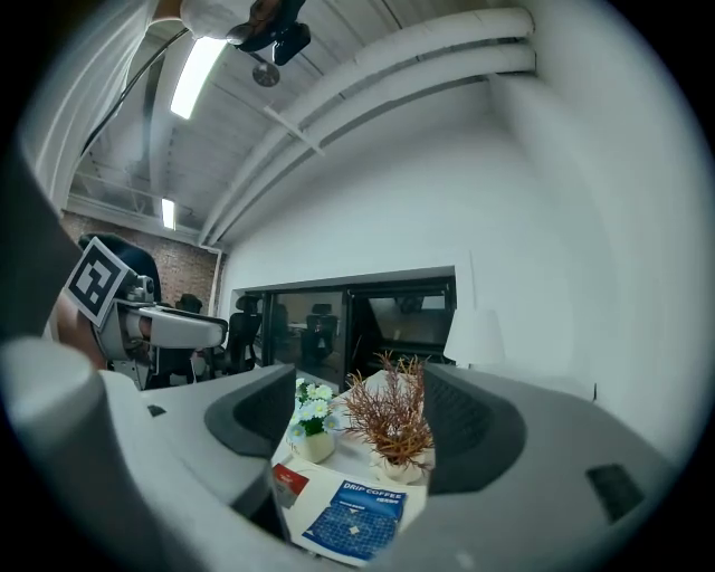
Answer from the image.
- the spot at column 400, row 292 depth (from camera) (feet): 4.1
- the spot at column 451, row 164 depth (from camera) (feet): 2.9
- the spot at column 254, row 213 depth (from camera) (feet): 7.8
- the spot at column 356, row 438 depth (from camera) (feet): 1.2
